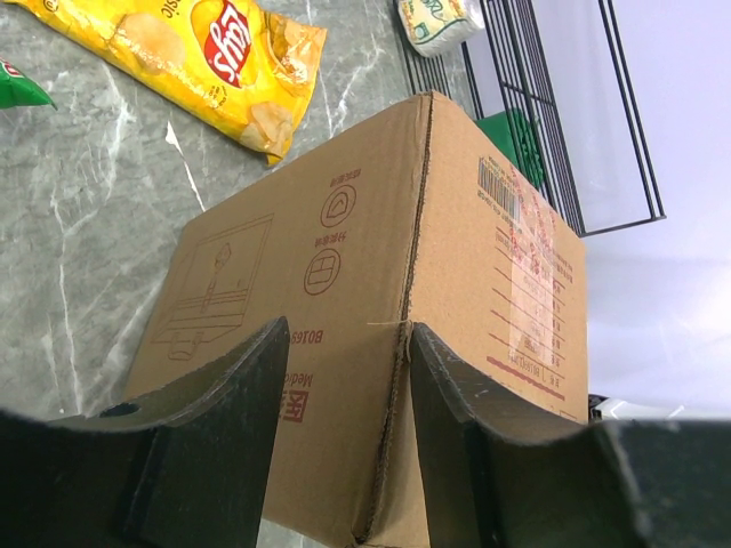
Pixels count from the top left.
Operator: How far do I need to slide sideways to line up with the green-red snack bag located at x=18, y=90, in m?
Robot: It's 0.188 metres left.
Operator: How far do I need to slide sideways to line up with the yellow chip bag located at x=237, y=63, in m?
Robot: It's 0.116 metres left.
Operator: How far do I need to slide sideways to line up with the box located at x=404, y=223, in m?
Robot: It's 0.021 metres right.
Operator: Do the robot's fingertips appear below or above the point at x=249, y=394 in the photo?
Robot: The robot's fingertips appear above the point at x=249, y=394 in the photo.
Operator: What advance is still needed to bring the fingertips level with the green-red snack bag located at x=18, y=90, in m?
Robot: Close to 0.153 metres.
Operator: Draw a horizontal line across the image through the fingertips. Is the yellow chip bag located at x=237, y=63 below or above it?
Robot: In the image, the yellow chip bag located at x=237, y=63 is above the fingertips.
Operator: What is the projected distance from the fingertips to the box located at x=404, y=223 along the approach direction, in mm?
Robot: 41 millimetres more.
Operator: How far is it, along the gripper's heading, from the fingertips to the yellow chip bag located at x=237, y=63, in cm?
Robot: 33.1 centimetres or so.
